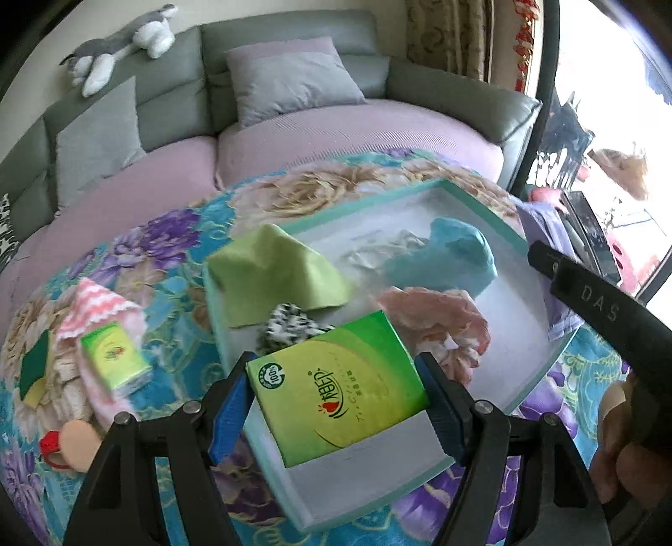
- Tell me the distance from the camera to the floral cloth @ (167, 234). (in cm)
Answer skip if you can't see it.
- 29.9 cm
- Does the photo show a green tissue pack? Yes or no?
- yes
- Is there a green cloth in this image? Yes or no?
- yes
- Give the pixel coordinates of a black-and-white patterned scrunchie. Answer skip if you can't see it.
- (290, 323)
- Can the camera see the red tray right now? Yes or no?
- no
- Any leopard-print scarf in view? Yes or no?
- no
